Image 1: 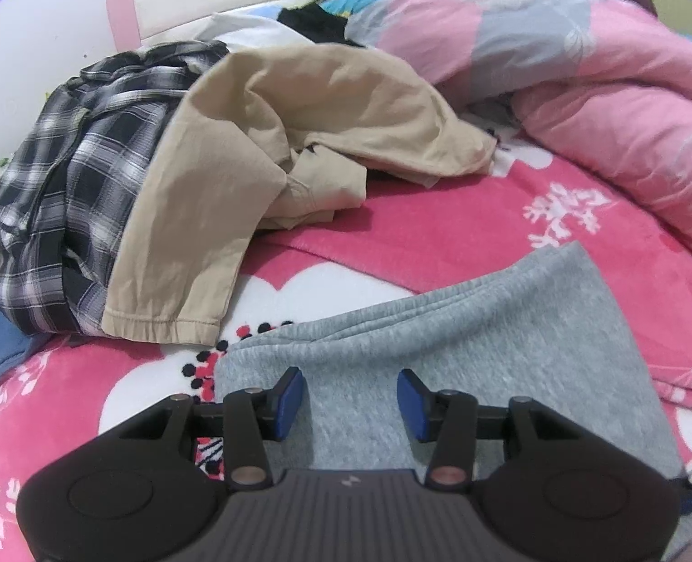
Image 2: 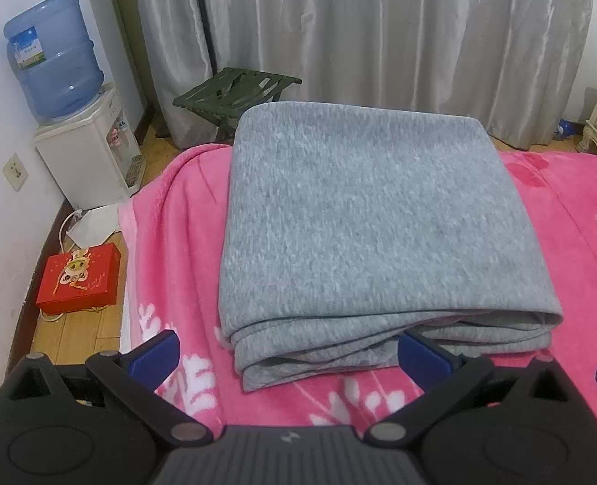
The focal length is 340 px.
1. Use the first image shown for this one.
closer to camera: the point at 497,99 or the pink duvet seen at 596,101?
the pink duvet seen at 596,101
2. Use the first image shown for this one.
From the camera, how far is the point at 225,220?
roughly 21.4 cm
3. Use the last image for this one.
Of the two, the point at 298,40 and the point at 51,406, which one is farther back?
the point at 298,40
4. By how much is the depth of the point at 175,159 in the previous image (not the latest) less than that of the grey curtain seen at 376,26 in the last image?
75.4 cm
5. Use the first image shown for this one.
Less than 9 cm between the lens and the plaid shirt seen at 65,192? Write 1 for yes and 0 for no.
0
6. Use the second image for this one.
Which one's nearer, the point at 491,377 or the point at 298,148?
the point at 491,377
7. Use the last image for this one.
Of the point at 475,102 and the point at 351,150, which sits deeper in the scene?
the point at 475,102
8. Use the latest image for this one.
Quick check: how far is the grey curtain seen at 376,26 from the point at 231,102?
roughly 56.2 cm
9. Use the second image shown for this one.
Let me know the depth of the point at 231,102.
roughly 83.2 cm
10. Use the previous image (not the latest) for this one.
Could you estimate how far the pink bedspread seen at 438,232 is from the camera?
roughly 26.3 cm
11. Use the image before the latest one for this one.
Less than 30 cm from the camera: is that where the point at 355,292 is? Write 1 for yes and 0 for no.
1
